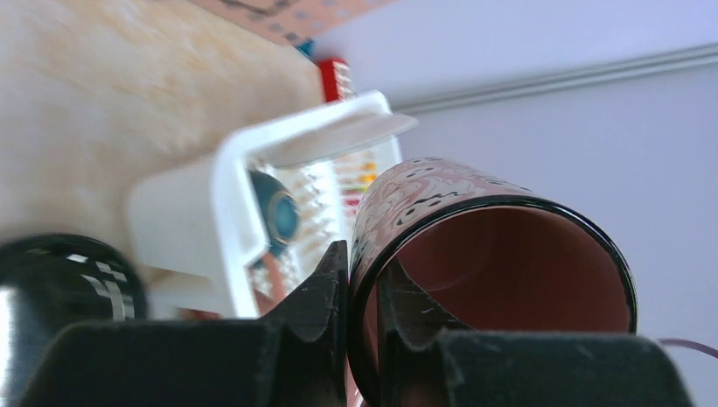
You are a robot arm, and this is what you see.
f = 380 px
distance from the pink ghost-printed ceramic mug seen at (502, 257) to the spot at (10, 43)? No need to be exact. about 14 inches
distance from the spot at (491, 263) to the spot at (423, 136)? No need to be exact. about 32 inches
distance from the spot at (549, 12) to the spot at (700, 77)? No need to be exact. about 15 inches
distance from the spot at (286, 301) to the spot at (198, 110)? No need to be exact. about 16 inches
